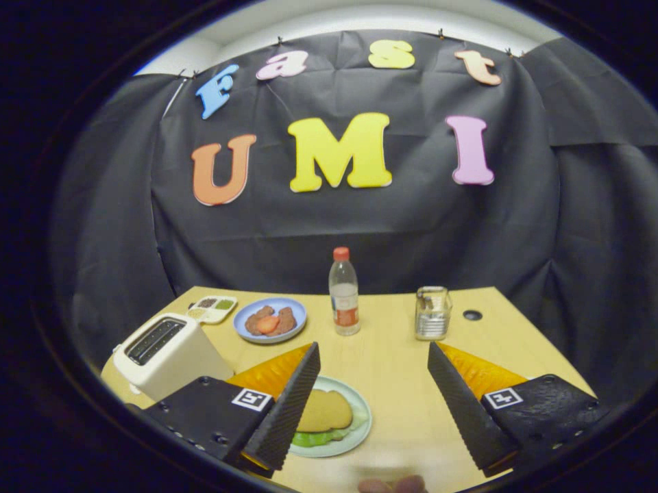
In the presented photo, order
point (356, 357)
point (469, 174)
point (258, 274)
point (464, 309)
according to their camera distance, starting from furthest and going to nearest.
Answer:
point (258, 274)
point (469, 174)
point (464, 309)
point (356, 357)

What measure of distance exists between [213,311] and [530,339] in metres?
0.886

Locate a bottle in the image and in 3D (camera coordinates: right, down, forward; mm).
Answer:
(344, 291), at (30, 108, 455)

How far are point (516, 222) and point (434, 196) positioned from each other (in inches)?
14.24

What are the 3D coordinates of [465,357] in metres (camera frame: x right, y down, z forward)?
(0.078, 0.078, 0.098)

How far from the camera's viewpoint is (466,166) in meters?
0.611

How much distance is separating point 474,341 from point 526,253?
22.49 inches

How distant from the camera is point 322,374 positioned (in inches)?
14.18

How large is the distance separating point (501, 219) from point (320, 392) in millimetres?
844

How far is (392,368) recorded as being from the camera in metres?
0.350

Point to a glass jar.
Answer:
[432,313]

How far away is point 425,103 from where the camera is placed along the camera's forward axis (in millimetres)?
585

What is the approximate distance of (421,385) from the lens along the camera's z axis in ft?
0.944

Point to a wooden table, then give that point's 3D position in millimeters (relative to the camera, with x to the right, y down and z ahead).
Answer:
(397, 383), at (107, 283, 306)

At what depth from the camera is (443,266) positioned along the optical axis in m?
0.732

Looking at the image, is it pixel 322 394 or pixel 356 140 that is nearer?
pixel 322 394

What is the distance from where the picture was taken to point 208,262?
34.78 inches

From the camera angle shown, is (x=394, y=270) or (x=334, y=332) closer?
(x=334, y=332)

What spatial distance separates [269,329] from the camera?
0.507m

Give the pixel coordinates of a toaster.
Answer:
[168, 356]

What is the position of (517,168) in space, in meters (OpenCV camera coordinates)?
(0.687, -0.357, 0.552)
